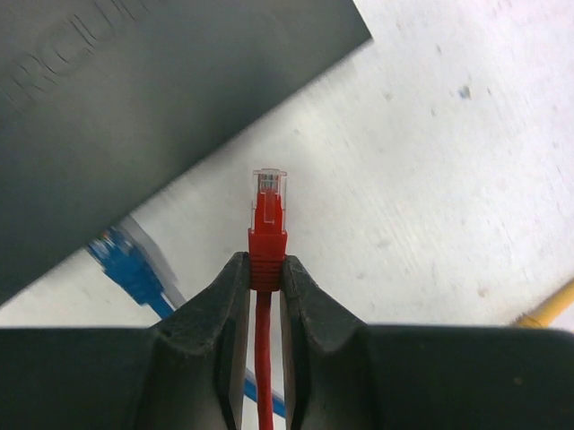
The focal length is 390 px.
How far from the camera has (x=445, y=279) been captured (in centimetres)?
18.3

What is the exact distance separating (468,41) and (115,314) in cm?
18.2

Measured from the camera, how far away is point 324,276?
17.4 centimetres

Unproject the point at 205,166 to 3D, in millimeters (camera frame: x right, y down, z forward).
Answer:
(-32, -19, 152)

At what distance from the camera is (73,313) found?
16.5 cm

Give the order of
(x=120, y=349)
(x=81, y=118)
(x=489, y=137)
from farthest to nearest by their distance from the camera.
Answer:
(x=489, y=137), (x=81, y=118), (x=120, y=349)

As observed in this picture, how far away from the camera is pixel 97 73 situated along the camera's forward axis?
115 millimetres

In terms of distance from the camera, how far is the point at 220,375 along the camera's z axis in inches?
2.36

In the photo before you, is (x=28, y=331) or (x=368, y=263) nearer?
(x=28, y=331)

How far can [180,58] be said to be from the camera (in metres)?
0.116

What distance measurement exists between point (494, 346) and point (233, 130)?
105mm

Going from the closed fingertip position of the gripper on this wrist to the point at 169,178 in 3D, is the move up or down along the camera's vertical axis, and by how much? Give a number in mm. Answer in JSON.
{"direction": "up", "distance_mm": 30}

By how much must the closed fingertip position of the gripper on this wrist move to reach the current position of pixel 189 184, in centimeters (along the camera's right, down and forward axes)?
(-3.0, -3.0, 0.4)

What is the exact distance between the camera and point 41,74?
0.113 metres

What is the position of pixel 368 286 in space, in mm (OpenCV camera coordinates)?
(37, 32, 179)

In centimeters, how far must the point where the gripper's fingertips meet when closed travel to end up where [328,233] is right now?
3.4

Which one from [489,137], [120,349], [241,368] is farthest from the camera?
[489,137]

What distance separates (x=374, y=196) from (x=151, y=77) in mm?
98

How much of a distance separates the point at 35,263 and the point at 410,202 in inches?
5.74

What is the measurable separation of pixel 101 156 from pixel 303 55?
0.071 meters

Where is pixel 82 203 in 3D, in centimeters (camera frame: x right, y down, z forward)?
(-6.8, -0.4, 12.6)

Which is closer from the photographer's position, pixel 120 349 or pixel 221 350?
pixel 120 349

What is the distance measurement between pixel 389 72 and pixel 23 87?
12.4 cm

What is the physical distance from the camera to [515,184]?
0.561ft

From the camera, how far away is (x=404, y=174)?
0.163 metres

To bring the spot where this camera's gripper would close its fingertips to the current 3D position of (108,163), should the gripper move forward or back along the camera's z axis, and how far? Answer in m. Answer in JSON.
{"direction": "back", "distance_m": 0.026}

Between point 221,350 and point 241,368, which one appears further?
point 241,368
